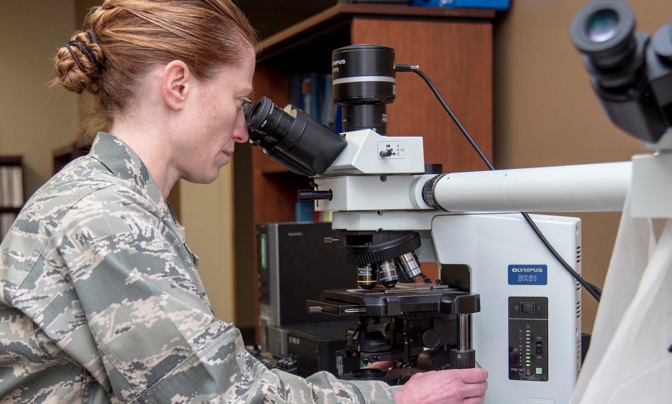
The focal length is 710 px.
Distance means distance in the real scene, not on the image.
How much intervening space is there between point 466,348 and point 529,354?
98 millimetres

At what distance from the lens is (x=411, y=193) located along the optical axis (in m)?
1.14

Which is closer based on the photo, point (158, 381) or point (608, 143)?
point (158, 381)

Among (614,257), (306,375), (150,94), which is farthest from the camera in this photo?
(306,375)

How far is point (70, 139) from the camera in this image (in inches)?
211

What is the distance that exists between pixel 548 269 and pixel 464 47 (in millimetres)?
936

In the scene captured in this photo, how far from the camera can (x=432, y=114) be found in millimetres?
1832

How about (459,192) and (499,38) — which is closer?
(459,192)

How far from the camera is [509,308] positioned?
3.56 feet

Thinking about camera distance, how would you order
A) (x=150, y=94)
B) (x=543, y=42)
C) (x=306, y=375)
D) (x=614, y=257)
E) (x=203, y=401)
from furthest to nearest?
1. (x=543, y=42)
2. (x=306, y=375)
3. (x=150, y=94)
4. (x=203, y=401)
5. (x=614, y=257)

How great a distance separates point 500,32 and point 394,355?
3.68ft

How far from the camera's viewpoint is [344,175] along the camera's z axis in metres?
1.13

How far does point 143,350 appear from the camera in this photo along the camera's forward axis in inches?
31.6

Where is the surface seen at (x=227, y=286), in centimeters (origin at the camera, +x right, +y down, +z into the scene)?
(-51, 39, 330)

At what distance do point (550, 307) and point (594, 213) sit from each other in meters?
0.61

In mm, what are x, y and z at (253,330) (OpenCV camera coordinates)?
(-498, 776, 4255)

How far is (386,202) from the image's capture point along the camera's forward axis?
113 cm

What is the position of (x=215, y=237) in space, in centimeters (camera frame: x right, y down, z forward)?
(-56, 17, 330)

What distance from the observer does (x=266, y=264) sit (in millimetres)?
1668

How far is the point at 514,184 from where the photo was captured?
3.12 feet

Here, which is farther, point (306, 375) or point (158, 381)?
point (306, 375)

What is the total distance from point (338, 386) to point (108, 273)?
354mm

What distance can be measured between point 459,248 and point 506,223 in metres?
0.09
